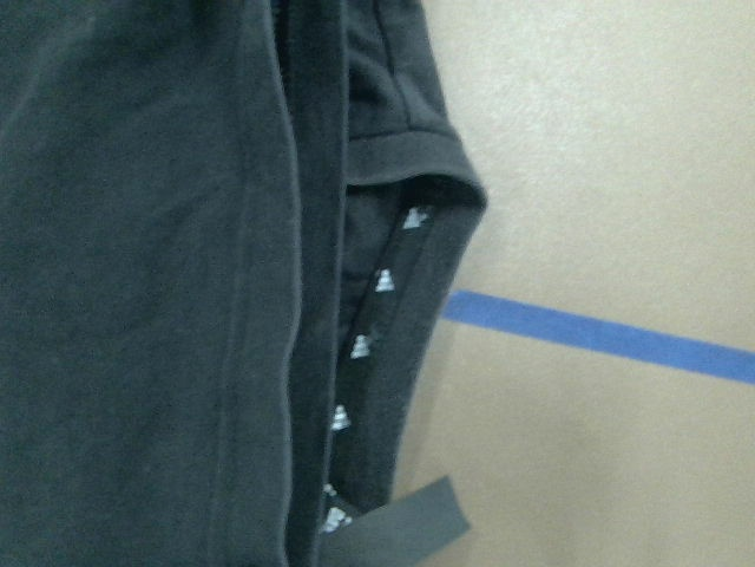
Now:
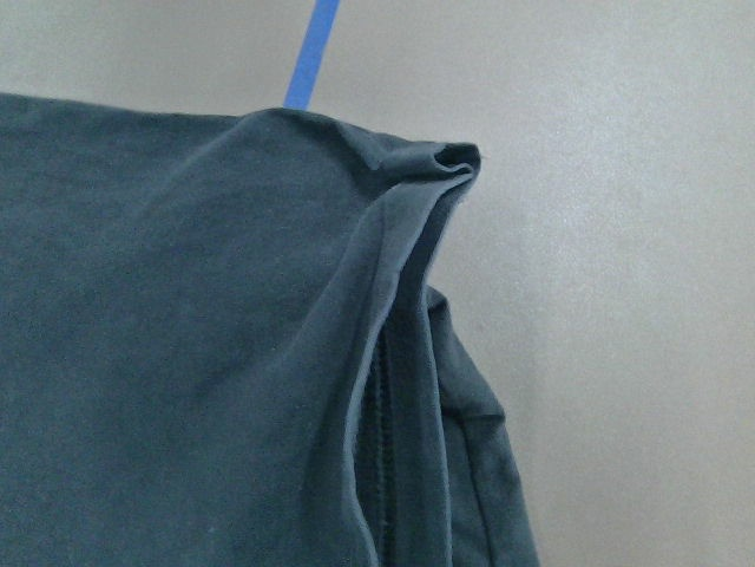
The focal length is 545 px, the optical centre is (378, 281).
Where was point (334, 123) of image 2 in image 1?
out of view
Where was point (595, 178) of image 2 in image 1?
out of view
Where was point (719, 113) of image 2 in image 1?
out of view
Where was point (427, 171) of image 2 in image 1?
out of view
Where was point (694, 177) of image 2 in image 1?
out of view
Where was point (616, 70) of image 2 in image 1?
out of view
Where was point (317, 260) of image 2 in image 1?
out of view
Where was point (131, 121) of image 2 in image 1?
out of view
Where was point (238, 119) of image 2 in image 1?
out of view
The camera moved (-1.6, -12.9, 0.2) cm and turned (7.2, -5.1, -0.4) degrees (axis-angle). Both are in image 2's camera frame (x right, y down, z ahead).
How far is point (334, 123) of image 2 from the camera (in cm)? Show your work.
Same point in image 1: out of view, so can't triangulate
Depth by eye ≈ 20.2 cm
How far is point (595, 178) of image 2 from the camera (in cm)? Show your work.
Same point in image 1: out of view, so can't triangulate
Depth by eye ≈ 21.4 cm
